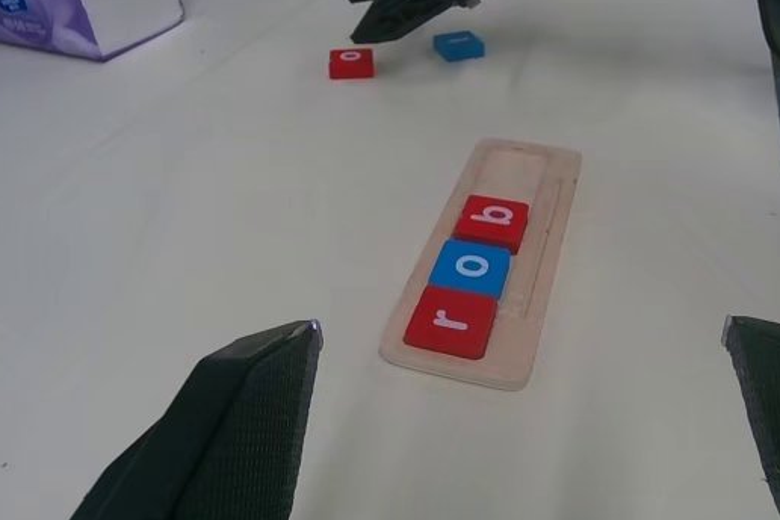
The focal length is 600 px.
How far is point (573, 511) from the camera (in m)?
0.169
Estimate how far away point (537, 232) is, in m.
0.259
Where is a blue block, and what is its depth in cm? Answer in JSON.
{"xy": [458, 47], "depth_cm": 38.2}
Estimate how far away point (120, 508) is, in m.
0.058
